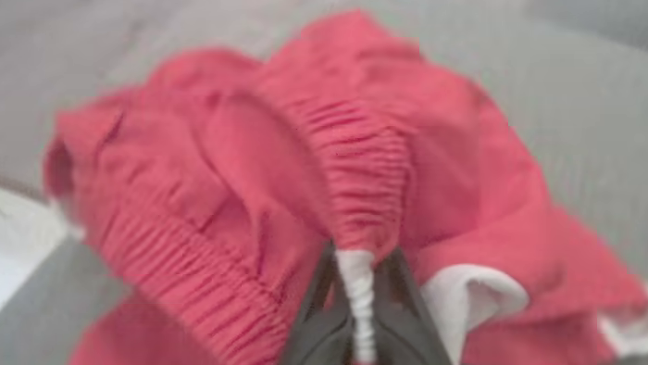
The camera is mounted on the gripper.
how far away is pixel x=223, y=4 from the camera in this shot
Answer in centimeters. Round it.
About 103 centimeters.
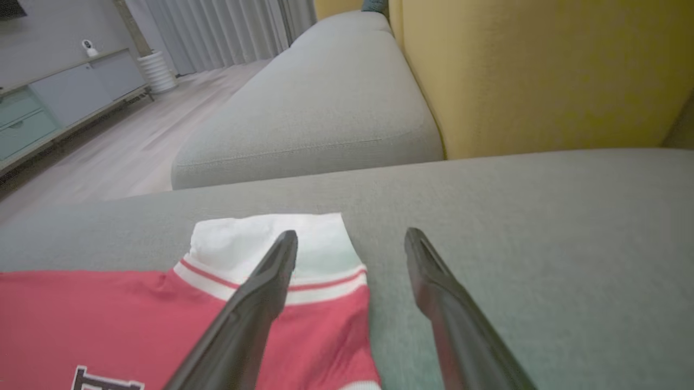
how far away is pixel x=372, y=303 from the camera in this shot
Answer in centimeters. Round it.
About 18 centimeters.
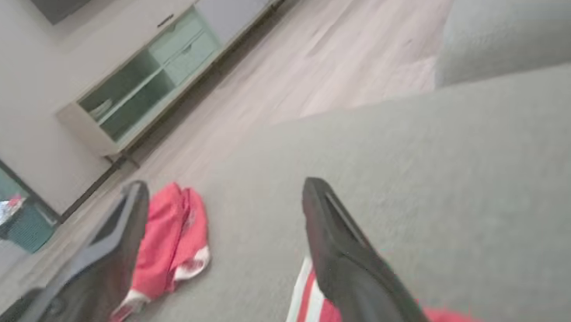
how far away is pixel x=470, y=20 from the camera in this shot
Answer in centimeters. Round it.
About 50 centimeters.
